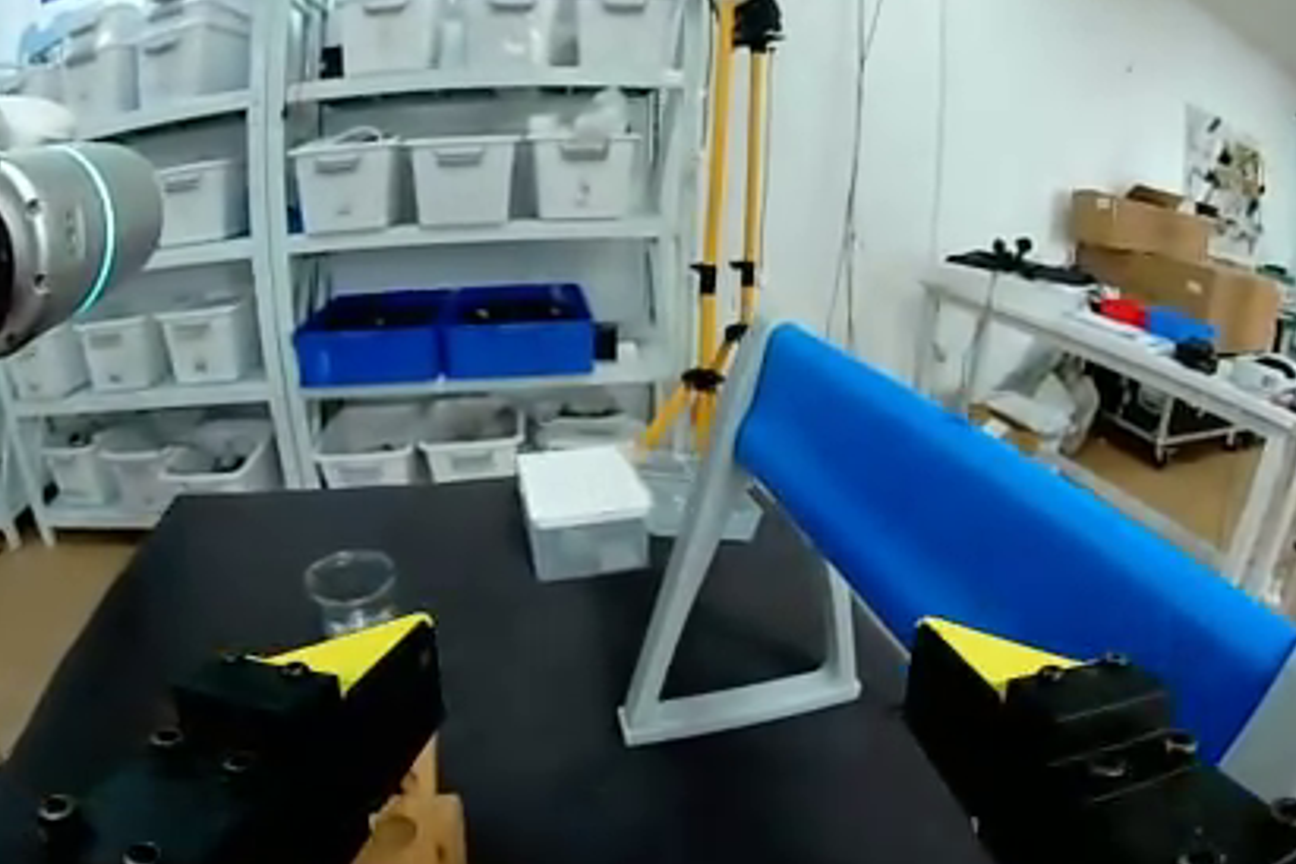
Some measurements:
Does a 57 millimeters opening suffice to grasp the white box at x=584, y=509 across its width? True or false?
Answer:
False.
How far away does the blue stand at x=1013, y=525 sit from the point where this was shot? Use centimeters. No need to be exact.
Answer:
About 16 centimeters.
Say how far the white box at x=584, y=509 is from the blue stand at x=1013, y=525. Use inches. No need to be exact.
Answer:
About 17 inches.
